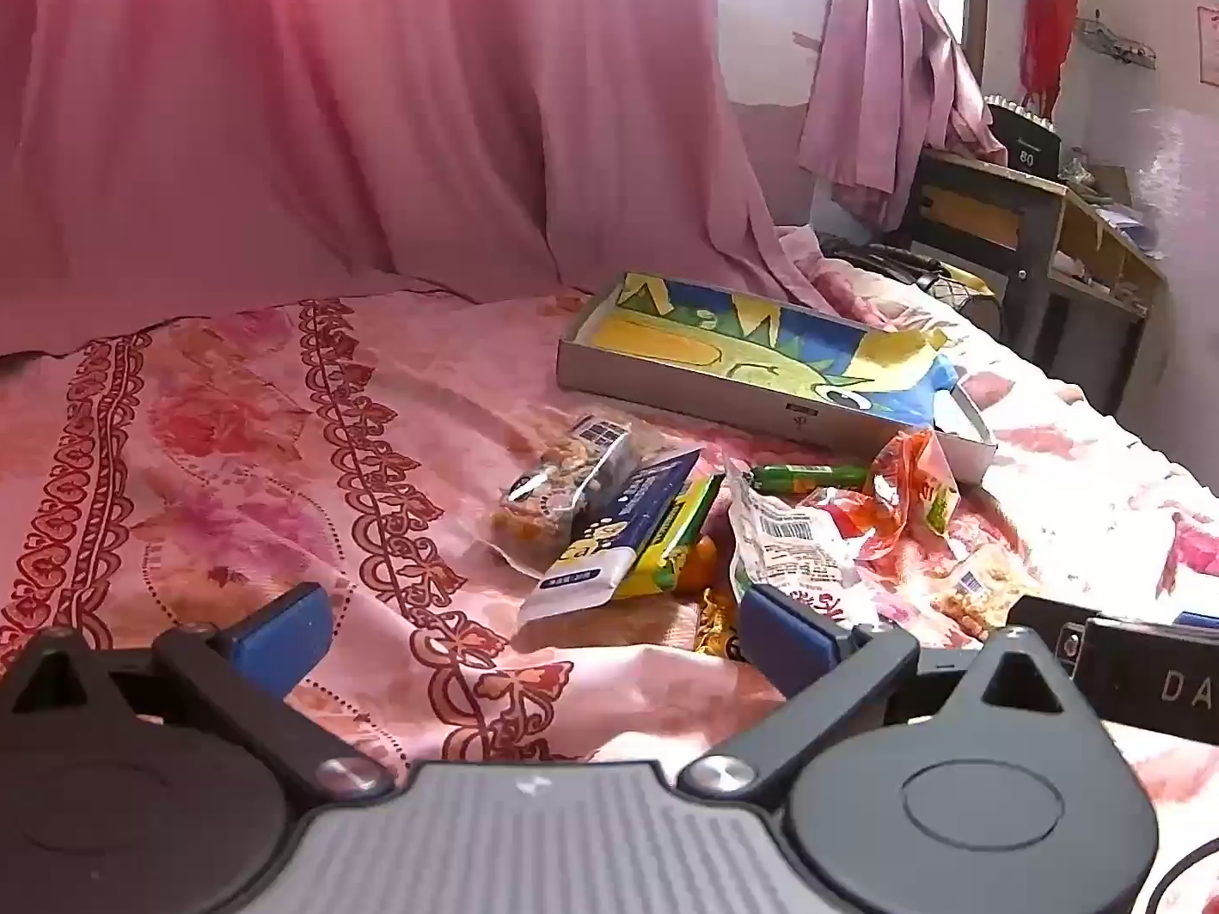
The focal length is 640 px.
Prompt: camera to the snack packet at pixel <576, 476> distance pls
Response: 330mm.

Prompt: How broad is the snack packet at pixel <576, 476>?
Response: 40mm.

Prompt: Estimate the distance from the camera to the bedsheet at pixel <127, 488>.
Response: 287mm.

